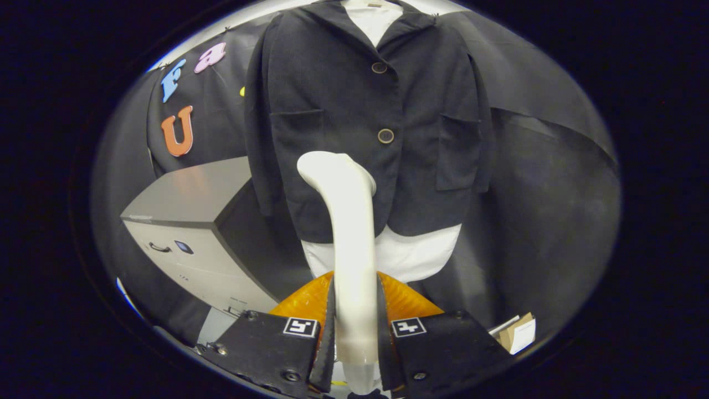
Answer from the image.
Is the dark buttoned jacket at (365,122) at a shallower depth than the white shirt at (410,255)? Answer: Yes.
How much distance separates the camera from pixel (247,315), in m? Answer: About 0.057 m.
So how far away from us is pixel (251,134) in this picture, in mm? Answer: About 224 mm.
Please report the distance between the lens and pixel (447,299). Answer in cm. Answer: About 81.4 cm.
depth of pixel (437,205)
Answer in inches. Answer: About 11.2 in.
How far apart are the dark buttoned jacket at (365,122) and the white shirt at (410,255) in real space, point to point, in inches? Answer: About 11.1 in.
